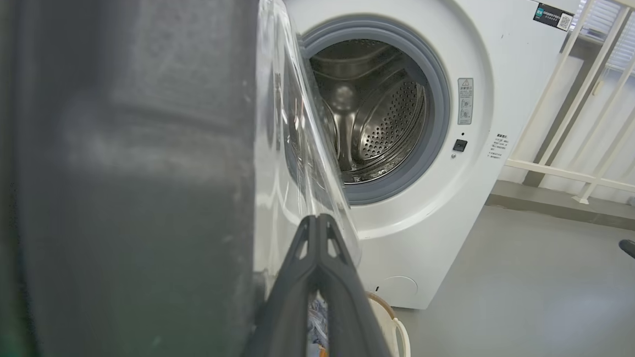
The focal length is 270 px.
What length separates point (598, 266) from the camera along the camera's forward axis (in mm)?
978

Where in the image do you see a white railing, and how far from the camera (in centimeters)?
[578,93], 109.5 centimeters

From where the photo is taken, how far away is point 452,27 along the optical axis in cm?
39.2

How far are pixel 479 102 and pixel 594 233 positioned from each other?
4.337 feet

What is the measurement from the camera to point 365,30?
0.398 m

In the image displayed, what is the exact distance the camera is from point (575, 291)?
0.842m

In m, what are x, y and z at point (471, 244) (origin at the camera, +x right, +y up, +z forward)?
(0.559, -0.242, 0.990)

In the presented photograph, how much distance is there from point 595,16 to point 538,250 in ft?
3.000

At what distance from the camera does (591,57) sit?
1026 mm

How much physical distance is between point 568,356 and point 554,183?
0.989m

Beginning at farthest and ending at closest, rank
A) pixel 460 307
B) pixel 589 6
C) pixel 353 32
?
1. pixel 589 6
2. pixel 460 307
3. pixel 353 32

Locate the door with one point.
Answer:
(138, 176)

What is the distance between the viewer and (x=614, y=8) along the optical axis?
3.011 ft

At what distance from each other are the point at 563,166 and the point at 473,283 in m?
0.931

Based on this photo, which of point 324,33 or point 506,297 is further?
point 506,297

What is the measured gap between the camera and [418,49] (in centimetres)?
40.8

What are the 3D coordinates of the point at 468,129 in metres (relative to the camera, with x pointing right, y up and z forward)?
(0.261, 0.085, 0.469)

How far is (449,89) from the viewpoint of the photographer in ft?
1.441

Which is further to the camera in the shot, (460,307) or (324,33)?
(460,307)
